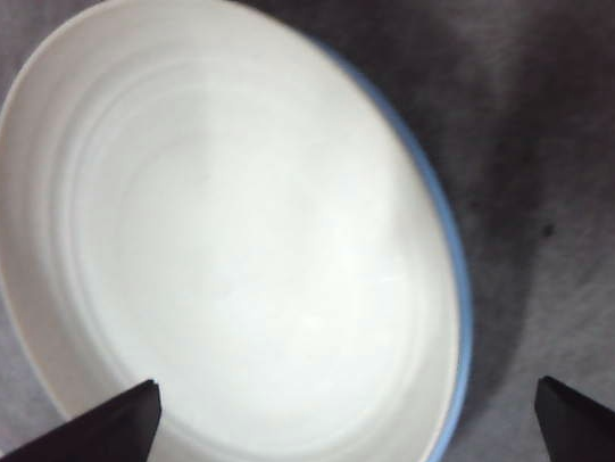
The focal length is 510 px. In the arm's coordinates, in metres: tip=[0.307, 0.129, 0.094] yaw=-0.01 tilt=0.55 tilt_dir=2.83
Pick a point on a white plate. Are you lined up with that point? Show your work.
White plate: at (226, 262)
Spot straight below the gripper: (439, 327)
Gap right in the image ~ -0.092 m
Gap up in the image ~ 0.013 m
Image right, in the arm's axes = (cos(yaw), sin(yaw)) = (cos(-0.01), sin(-0.01)) = (1.000, -0.010)
Image up, in the arm's axes = (-sin(yaw), cos(yaw)) = (0.010, 1.000)
Move = gap right * image right + gap up * image up = -0.092 * (1.000, -0.010) + 0.013 * (0.010, 1.000) = (-0.092, 0.014) m
Goal = tip + move = (0.307, 0.129) + (-0.092, 0.014) = (0.215, 0.143) m
Length of the move = sqrt((-0.092)**2 + 0.014**2) = 0.093 m
Lined up (within 0.02 m)? 0.093 >= 0.02, so no
